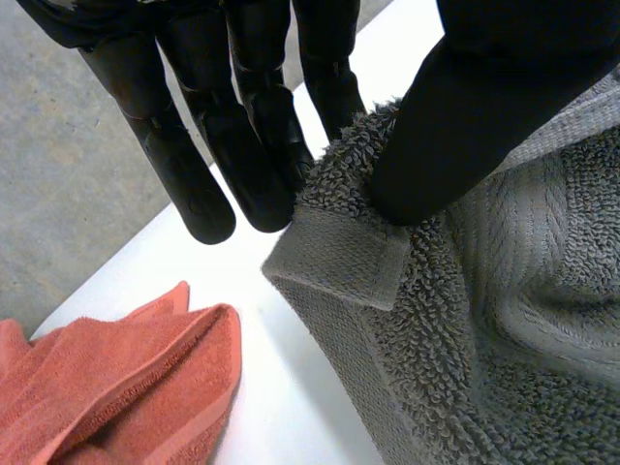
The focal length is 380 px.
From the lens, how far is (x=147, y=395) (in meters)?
0.265

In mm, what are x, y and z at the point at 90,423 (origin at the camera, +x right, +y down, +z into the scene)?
(-140, 120, 240)

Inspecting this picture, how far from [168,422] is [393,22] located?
0.590 meters

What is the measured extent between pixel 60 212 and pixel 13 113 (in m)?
0.139

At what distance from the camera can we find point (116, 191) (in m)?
0.569

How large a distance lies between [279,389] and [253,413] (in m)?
0.020

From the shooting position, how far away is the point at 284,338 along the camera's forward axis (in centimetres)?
24.8

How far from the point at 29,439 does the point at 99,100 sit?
43.2 cm

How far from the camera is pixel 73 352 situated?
341mm

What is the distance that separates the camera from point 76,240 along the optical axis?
0.566 meters

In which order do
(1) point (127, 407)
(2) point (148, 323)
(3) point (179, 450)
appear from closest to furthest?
1. (3) point (179, 450)
2. (1) point (127, 407)
3. (2) point (148, 323)

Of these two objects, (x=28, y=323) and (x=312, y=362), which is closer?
(x=312, y=362)

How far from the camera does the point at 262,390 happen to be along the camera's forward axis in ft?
0.749

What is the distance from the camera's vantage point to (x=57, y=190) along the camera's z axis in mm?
534

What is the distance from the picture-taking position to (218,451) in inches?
8.54

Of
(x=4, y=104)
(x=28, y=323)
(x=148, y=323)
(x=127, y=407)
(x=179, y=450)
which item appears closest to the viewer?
(x=179, y=450)

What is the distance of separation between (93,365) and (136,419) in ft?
0.291

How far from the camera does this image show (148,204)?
0.596 meters

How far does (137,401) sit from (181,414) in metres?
0.045

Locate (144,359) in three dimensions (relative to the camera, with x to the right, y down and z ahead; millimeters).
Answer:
(-123, 92, 280)

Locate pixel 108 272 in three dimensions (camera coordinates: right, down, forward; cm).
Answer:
(-29.7, 5.4, 55.3)

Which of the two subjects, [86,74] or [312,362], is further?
[86,74]
